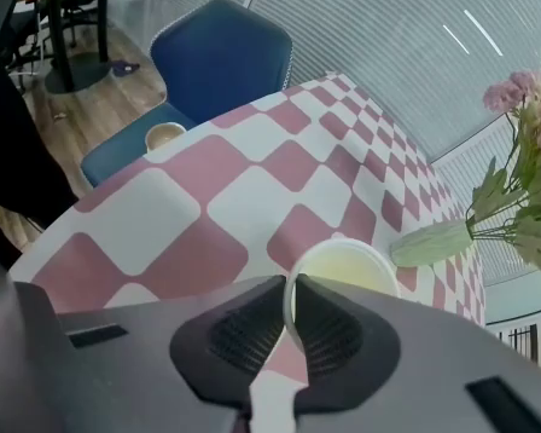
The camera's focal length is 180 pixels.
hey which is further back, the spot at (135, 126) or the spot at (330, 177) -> the spot at (135, 126)
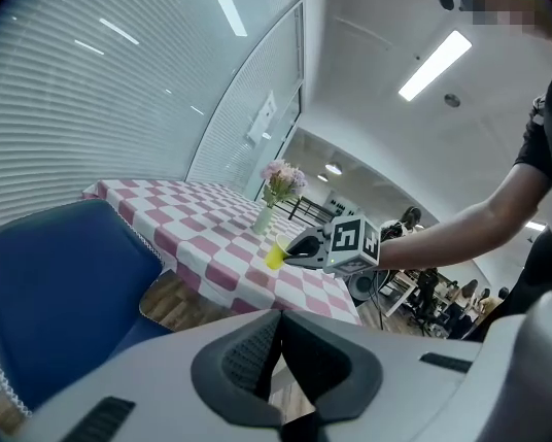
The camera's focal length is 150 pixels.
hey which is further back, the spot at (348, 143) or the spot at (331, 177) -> the spot at (331, 177)
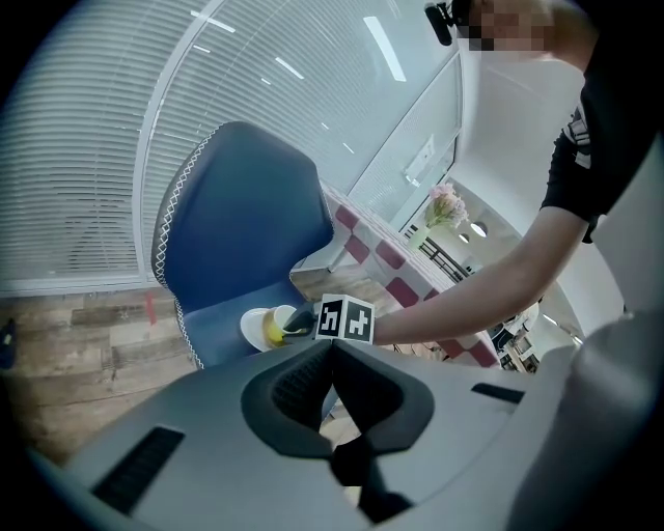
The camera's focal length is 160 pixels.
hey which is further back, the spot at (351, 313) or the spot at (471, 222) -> the spot at (471, 222)
